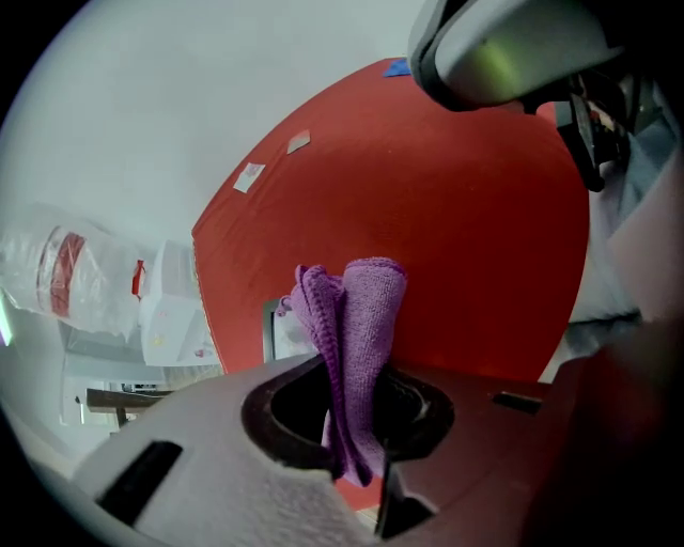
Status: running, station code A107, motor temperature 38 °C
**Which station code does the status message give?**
The station code is A107.

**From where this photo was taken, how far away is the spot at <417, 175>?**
Roughly 6.6 in.

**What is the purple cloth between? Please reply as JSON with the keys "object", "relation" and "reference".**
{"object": "purple cloth", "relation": "between", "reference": "gripper jaws"}

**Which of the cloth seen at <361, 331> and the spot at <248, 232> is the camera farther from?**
Looks like the spot at <248, 232>.

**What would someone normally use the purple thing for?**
It is normally used for wiping or drying things.

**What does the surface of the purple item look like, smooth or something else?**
It has a fuzzy, looped texture like terry or microfibre.

